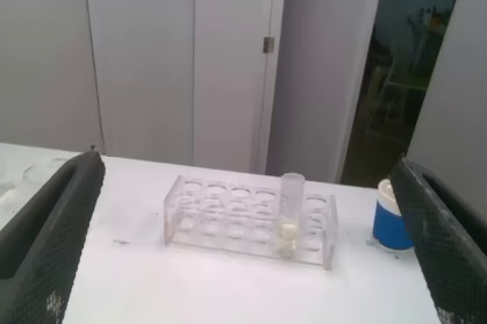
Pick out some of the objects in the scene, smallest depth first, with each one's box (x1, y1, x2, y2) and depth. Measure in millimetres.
clear plastic test tube: [278, 173, 305, 258], 484 mm
blue and white cup: [373, 179, 414, 250], 529 mm

